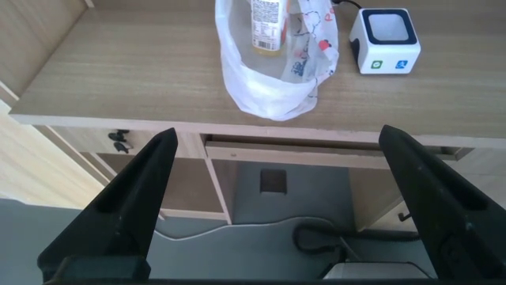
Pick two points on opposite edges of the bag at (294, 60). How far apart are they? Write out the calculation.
Physical size ≈ 18.3 cm
Edges: (221, 60), (337, 60)
Size in pixels = 337 − 221 = 116 px
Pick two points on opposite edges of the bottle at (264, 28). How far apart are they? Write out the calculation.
Physical size ≈ 6.0 cm
Edges: (252, 28), (286, 28)
Size in pixels = 286 − 252 = 34 px
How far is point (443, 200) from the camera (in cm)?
8.3
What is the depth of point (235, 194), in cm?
108.4
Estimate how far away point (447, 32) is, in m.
0.544
